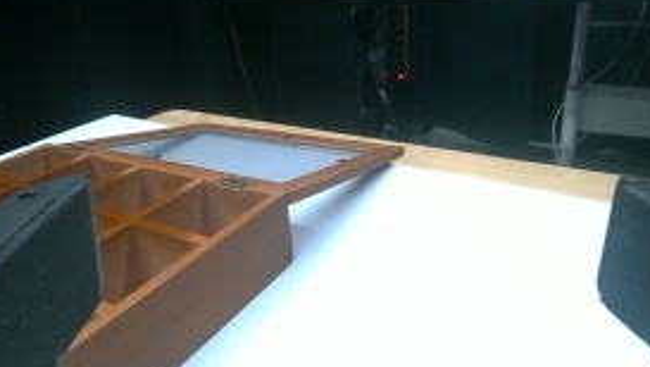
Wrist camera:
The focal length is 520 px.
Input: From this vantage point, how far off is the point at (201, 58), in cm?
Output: 158.6 cm
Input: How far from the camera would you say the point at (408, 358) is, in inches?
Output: 10.4 in
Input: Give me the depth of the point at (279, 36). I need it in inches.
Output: 61.5 in
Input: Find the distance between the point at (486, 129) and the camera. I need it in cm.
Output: 206.3 cm
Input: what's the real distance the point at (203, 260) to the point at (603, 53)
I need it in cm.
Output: 194.6 cm
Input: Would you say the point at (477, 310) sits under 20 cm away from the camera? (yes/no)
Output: no
